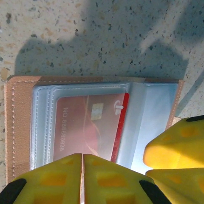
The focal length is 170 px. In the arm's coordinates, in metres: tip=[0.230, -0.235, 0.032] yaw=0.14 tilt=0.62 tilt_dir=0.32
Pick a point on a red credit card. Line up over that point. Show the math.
Red credit card: at (86, 128)
Going straight down, the gripper lands at: (70, 150)
Offset right in the image ≈ 0.012 m
Offset up in the image ≈ 0.011 m
Image right, in the arm's axes = (cos(yaw), sin(yaw)) = (cos(0.14), sin(0.14)) = (0.990, 0.140)
Image up, in the arm's axes = (-sin(yaw), cos(yaw)) = (-0.140, 0.990)
Move = offset right · image right + offset up · image up = 0.012 · (0.990, 0.140) + 0.011 · (-0.140, 0.990) = (0.010, 0.013) m
Goal = tip + move = (0.230, -0.235) + (0.010, 0.013) = (0.240, -0.222) m
Distance to move = √(0.010² + 0.013²) = 0.016 m
Lined up before moving (within 0.02 m)? 0.016 < 0.02, so yes
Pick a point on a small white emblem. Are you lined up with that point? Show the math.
Small white emblem: at (118, 108)
Going straight down, the gripper lands at: (70, 150)
Offset right in the image ≈ 0.039 m
Offset up in the image ≈ 0.019 m
Image right, in the arm's axes = (cos(yaw), sin(yaw)) = (cos(0.14), sin(0.14)) = (0.990, 0.140)
Image up, in the arm's axes = (-sin(yaw), cos(yaw)) = (-0.140, 0.990)
Move = offset right · image right + offset up · image up = 0.039 · (0.990, 0.140) + 0.019 · (-0.140, 0.990) = (0.036, 0.024) m
Goal = tip + move = (0.230, -0.235) + (0.036, 0.024) = (0.266, -0.211) m
Distance to move = √(0.036² + 0.024²) = 0.043 m
Lined up (within 0.02 m)? 0.043 ≥ 0.02, so no
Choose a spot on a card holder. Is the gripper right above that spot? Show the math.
Card holder: at (18, 128)
Going straight down, the gripper lands at: (70, 150)
Offset right in the image ≈ -0.027 m
Offset up in the image ≈ 0.022 m
Image right, in the arm's axes = (cos(yaw), sin(yaw)) = (cos(0.14), sin(0.14)) = (0.990, 0.140)
Image up, in the arm's axes = (-sin(yaw), cos(yaw)) = (-0.140, 0.990)
Move = offset right · image right + offset up · image up = -0.027 · (0.990, 0.140) + 0.022 · (-0.140, 0.990) = (-0.030, 0.018) m
Goal = tip + move = (0.230, -0.235) + (-0.030, 0.018) = (0.200, -0.217) m
Distance to move = √((-0.030)² + 0.018²) = 0.035 m
Lined up (within 0.02 m)? 0.035 ≥ 0.02, so no
